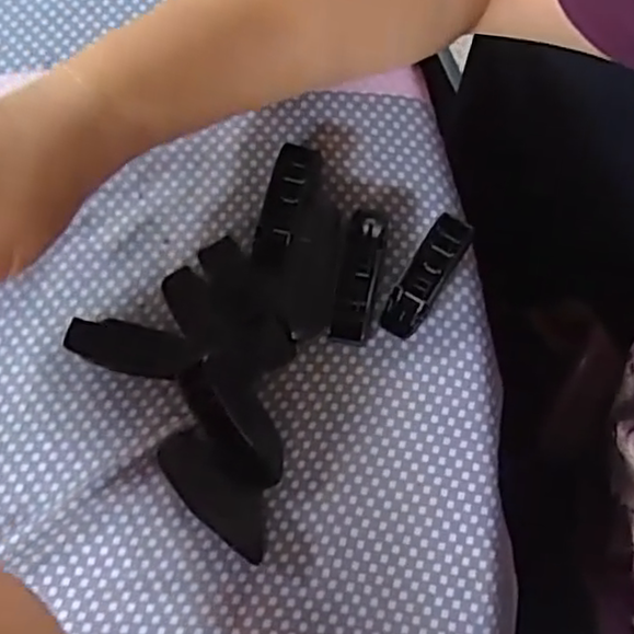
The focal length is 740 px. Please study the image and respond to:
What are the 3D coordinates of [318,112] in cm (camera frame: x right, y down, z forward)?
(0.2, -9.2, 33.0)

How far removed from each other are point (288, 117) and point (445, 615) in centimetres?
21.6

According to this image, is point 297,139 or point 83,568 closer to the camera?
point 83,568

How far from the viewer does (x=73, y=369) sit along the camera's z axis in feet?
1.04

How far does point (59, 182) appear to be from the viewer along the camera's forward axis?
243mm

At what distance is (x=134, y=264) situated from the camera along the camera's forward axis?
325 millimetres

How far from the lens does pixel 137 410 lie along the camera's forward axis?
0.31 m

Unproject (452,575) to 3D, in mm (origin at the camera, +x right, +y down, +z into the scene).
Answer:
(53, 98, 285)

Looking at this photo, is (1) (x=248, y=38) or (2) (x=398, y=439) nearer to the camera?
(1) (x=248, y=38)

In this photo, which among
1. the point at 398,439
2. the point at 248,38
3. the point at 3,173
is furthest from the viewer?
the point at 398,439

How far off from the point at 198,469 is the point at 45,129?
130 mm

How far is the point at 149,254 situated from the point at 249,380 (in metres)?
0.07

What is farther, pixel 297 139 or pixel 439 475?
pixel 297 139

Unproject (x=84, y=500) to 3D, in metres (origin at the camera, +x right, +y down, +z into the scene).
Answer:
(-0.086, 0.069, 0.304)

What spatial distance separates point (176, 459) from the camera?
0.29 m

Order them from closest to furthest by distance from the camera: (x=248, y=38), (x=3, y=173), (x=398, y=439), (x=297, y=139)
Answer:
(x=3, y=173)
(x=248, y=38)
(x=398, y=439)
(x=297, y=139)

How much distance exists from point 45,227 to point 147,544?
0.13 metres

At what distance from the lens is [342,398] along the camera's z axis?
0.997 ft

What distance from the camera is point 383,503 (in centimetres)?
29.3

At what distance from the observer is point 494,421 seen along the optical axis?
29.7cm

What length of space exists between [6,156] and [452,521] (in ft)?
0.66

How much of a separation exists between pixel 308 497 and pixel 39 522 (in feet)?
0.33

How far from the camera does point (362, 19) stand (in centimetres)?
28.1
